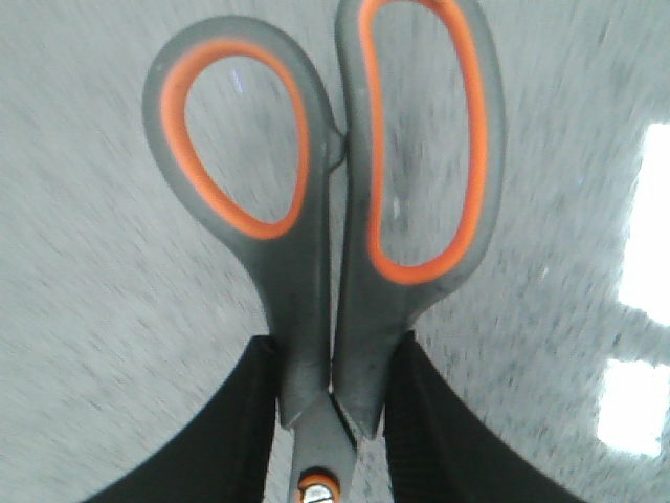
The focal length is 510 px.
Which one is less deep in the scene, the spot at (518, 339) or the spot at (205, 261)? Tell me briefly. Going with the spot at (518, 339).
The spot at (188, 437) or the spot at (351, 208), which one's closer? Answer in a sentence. The spot at (188, 437) is the nearer one.
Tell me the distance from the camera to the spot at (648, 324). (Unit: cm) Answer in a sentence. It's roughly 20.1 centimetres from the lens.
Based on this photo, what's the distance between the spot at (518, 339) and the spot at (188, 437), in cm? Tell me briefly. Straight line: 17.0 centimetres.
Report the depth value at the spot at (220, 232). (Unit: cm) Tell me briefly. About 11.4 centimetres from the camera.
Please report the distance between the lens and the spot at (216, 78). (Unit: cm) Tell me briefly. Around 24.7 centimetres.
